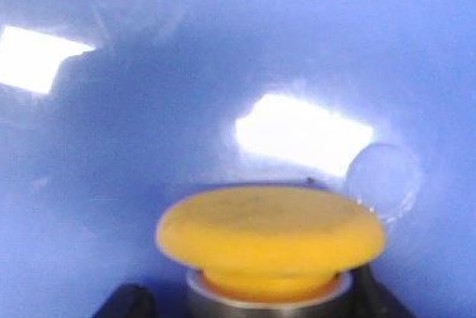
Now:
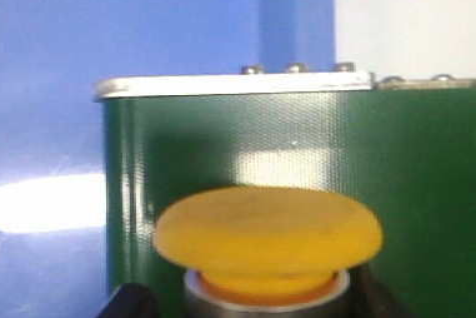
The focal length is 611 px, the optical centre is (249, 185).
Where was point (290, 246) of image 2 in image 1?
moved
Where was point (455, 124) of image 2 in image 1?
out of view
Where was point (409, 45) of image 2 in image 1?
out of view
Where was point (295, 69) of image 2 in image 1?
out of view
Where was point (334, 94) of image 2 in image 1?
out of view
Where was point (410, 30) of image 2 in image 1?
out of view
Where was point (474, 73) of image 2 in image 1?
out of view
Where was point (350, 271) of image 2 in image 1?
on the gripper
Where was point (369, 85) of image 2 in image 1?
out of view
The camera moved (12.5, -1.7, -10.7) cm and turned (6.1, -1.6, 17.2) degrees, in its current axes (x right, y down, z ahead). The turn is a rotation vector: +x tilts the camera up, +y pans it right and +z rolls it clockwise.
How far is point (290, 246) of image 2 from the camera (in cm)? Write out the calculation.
In image 1: it moved, so can't triangulate
Estimated depth ~ 10.4 cm
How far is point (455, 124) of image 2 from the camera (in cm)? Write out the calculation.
In image 1: out of view, so can't triangulate
Estimated depth ~ 18.8 cm
